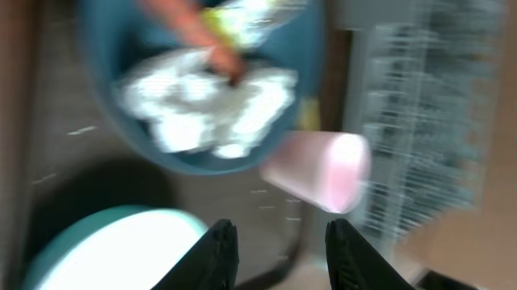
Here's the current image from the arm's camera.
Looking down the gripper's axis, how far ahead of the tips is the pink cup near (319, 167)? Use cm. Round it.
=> That'd be 18 centimetres.
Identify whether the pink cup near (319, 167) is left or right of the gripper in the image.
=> The answer is right.
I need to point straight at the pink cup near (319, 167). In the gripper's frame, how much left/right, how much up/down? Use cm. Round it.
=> Move 4 centimetres to the right and 10 centimetres down.
